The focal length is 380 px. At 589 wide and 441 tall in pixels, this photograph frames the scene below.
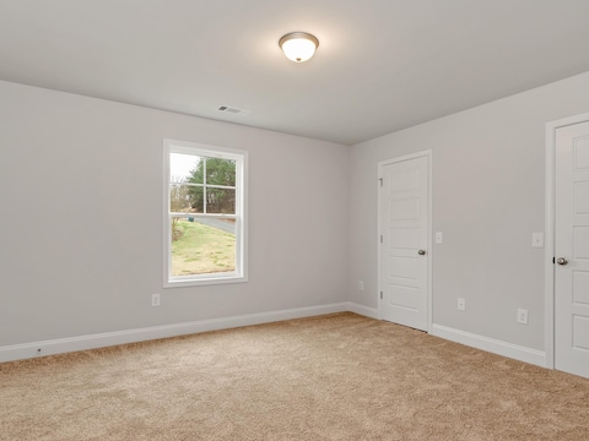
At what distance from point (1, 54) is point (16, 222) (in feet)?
4.66

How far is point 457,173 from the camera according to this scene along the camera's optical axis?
4154mm

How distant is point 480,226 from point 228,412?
3.01m

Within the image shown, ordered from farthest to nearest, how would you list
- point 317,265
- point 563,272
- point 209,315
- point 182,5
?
point 317,265, point 209,315, point 563,272, point 182,5

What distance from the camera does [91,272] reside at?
377 centimetres

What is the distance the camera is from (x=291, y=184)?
517cm

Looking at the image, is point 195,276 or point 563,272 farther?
point 195,276

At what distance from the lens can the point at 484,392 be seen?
2769 millimetres

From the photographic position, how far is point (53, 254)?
11.8ft

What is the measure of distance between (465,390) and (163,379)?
2.34 metres

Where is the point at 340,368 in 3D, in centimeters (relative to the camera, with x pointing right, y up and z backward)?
(40, -129, -326)

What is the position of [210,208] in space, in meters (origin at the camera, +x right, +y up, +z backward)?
(-1.02, 0.14, -4.62)

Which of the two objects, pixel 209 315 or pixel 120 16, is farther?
pixel 209 315

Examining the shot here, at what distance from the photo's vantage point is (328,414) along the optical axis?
2.41 m

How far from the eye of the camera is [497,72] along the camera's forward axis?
3.17 metres

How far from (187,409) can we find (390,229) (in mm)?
3369

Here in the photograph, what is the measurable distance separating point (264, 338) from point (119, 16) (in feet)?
10.5

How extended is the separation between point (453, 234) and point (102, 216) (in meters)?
3.72

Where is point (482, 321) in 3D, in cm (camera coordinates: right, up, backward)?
(192, -104, -383)

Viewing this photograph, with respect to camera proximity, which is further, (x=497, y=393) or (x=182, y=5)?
(x=497, y=393)

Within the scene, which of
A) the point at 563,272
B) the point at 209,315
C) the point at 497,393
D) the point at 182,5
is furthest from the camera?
the point at 209,315

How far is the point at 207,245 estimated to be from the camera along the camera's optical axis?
465 centimetres

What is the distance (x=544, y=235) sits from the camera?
11.1 feet
